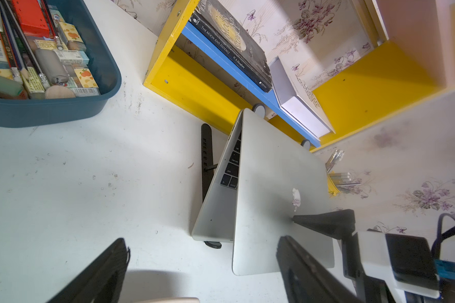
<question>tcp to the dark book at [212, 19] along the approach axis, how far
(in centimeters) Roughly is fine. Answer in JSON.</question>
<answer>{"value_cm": 32}</answer>
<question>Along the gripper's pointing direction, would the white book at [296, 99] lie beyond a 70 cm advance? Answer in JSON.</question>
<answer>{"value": false}</answer>
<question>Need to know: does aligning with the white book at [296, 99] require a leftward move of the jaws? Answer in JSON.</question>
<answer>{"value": false}</answer>
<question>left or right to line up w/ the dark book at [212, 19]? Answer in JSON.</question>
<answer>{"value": "right"}</answer>
